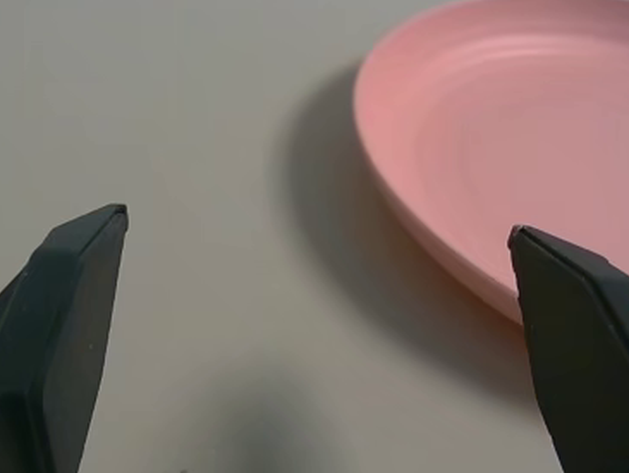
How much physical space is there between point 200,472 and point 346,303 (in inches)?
2.32

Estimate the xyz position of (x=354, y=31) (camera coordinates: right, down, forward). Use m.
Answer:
(0.016, -0.082, 0.271)

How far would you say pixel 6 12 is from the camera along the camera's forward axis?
0.265m

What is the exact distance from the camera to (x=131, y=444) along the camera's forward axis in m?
0.154

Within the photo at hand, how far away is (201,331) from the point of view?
0.577 feet

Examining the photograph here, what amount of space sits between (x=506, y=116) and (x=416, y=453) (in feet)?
0.413

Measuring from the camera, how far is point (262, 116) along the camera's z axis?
0.766ft

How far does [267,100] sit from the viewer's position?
0.785 ft

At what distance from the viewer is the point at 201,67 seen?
0.250 meters

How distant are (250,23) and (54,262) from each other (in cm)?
19.6

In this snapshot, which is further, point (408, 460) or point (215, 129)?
point (215, 129)

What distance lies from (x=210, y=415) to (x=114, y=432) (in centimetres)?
2.2

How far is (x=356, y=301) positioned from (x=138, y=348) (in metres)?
0.059

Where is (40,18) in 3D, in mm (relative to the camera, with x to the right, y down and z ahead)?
(-111, -89, 264)

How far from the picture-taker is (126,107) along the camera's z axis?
231mm

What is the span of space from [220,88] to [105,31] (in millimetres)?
59

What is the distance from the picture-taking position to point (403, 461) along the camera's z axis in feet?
0.516

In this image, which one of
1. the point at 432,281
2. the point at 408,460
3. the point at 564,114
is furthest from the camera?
the point at 564,114

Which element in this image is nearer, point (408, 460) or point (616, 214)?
point (408, 460)

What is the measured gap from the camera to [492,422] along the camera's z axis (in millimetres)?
166

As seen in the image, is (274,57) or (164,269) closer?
(164,269)

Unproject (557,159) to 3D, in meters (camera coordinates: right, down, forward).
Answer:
(0.077, -0.025, 0.222)

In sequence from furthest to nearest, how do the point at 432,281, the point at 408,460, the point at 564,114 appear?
the point at 564,114, the point at 432,281, the point at 408,460
